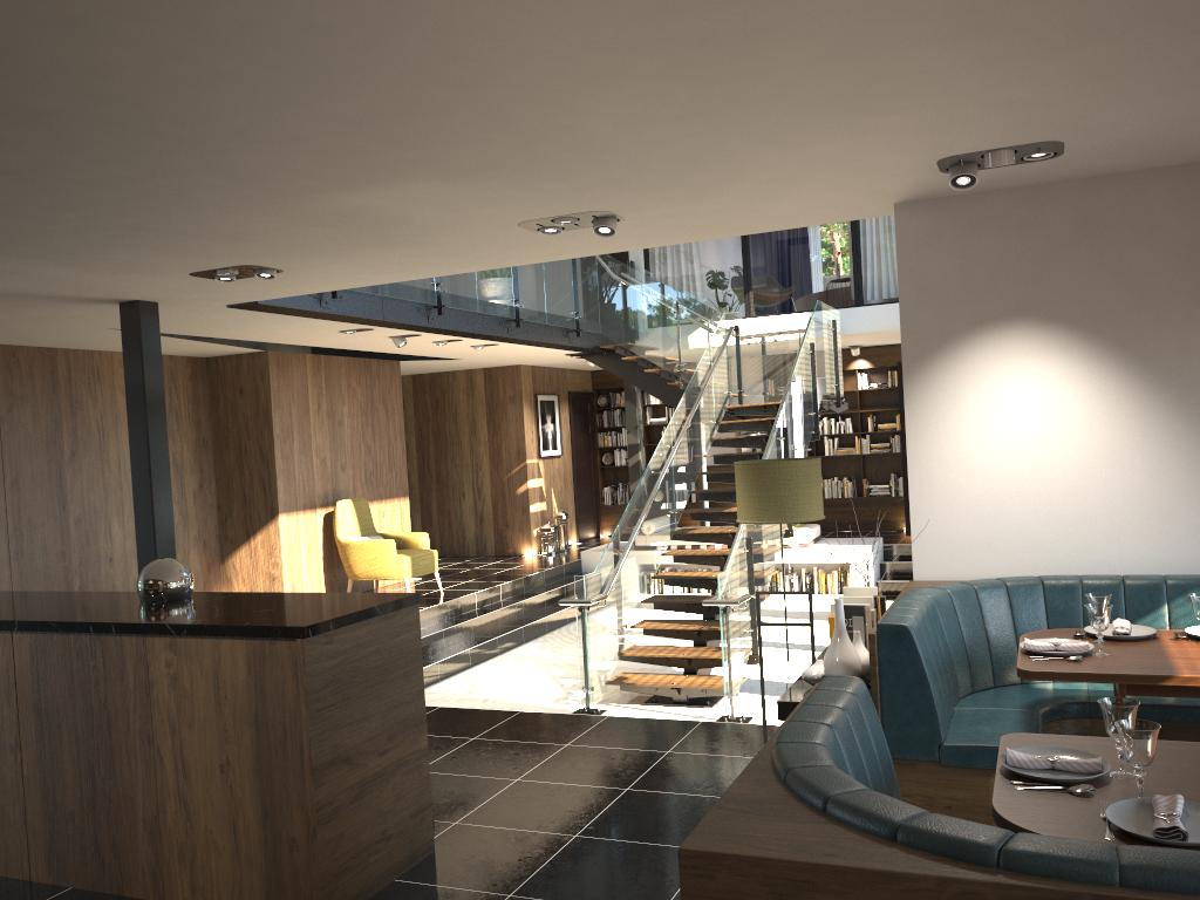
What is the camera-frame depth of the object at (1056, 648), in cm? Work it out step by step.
Edge pixels: (1019, 647), (1093, 649)
Actual size parallel to the image plane ≈ 29.0 cm
Size in pixels = √((1093 − 1019)² + (649 − 647)²) = 74 px
Focal length ≈ 1040 px
Depth = focal length × actual size / size in pixels = 1040 × 29.0 / 74 = 407.6 cm
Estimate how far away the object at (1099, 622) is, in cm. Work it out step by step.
Edge pixels: (1092, 594), (1099, 647)
Actual size parallel to the image plane ≈ 21.7 cm
Size in pixels = √((1099 − 1092)² + (647 − 594)²) = 53 px
Depth = focal length × actual size / size in pixels = 1040 × 21.7 / 53 = 425.8 cm
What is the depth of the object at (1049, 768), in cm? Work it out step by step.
Edge pixels: (1001, 762), (1110, 771)
Actual size parallel to the image plane ≈ 28.5 cm
Size in pixels = √((1110 − 1001)² + (771 − 762)²) = 109 px
Depth = focal length × actual size / size in pixels = 1040 × 28.5 / 109 = 271.9 cm
